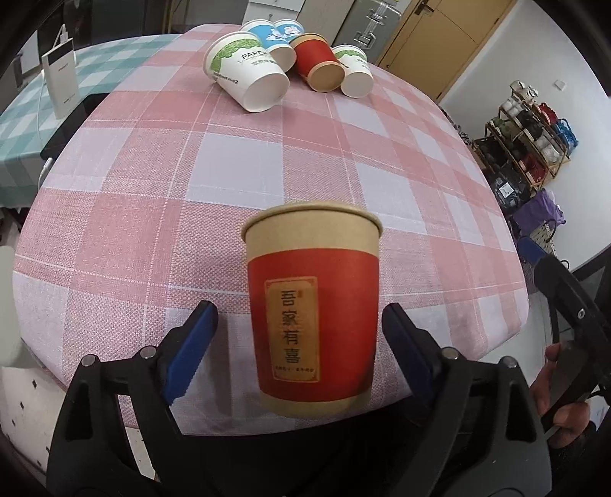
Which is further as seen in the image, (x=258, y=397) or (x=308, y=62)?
(x=308, y=62)

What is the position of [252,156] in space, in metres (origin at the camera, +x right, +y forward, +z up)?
(-0.043, 0.206, 0.079)

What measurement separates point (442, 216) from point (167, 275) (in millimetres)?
315

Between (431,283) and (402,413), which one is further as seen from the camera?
(431,283)

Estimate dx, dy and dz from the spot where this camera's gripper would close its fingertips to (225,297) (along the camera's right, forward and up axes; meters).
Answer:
(-0.049, 0.016, -0.001)

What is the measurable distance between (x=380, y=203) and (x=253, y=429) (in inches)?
9.21

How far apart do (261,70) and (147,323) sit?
0.784ft

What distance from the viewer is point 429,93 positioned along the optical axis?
84.55 inches

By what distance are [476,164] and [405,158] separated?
1.209 ft

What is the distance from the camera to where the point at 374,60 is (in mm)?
1353

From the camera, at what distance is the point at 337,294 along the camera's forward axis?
0.088 m

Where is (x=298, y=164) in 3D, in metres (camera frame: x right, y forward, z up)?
(-0.001, 0.220, 0.075)

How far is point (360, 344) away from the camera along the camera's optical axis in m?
0.090

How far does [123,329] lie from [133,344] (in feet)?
0.039

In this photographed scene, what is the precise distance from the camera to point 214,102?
0.226 meters

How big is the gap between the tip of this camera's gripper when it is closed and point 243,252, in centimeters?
5.8

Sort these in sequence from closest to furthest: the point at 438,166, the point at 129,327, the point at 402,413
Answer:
the point at 129,327 → the point at 402,413 → the point at 438,166

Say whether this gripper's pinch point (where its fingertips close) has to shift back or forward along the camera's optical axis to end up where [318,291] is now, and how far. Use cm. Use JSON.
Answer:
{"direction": "back", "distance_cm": 4.3}

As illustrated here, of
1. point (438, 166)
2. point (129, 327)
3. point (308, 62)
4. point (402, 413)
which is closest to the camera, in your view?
point (129, 327)

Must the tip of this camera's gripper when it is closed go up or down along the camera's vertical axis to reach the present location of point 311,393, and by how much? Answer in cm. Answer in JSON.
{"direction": "down", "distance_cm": 2.8}

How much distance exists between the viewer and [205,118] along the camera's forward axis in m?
0.210

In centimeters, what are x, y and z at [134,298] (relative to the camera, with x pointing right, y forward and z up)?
(-10.9, 12.4, -3.7)

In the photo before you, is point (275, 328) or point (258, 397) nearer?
point (275, 328)

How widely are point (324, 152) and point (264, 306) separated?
0.198m

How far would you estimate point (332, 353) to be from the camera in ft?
0.280

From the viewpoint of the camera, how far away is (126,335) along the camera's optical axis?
0.368 feet

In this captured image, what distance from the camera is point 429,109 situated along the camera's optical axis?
0.527 meters
